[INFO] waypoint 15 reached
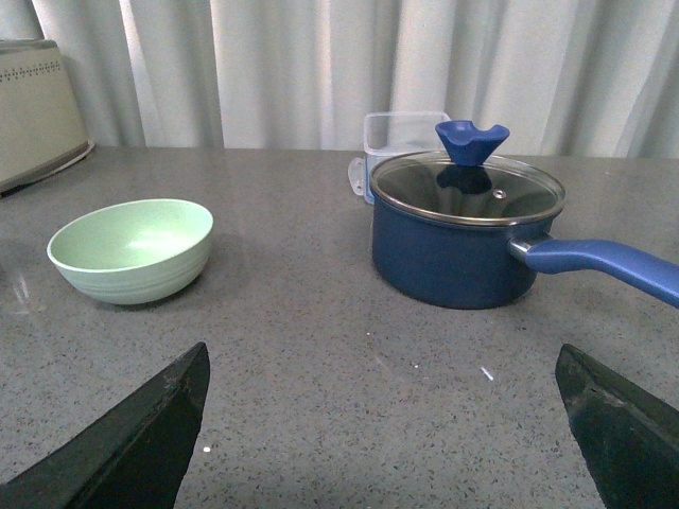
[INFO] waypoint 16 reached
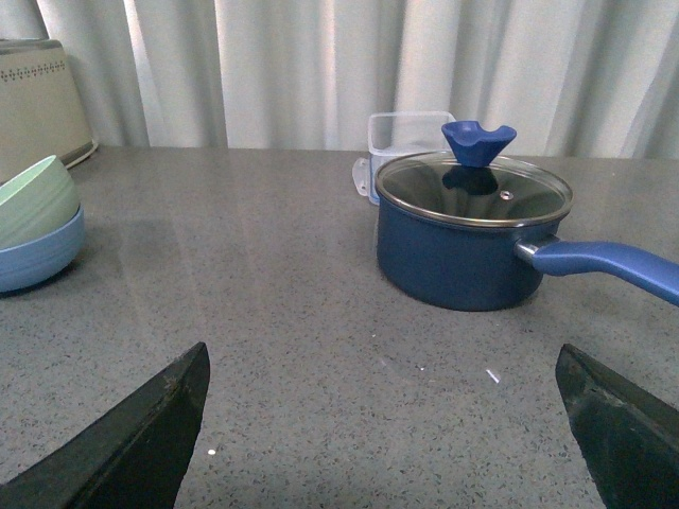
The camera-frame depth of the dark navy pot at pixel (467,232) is 32 centimeters.
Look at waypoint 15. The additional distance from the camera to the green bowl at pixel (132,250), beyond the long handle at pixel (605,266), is 16 centimeters.
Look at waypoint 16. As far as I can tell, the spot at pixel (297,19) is 69 centimeters from the camera.
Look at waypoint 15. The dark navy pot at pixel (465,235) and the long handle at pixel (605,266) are 10 centimeters apart.
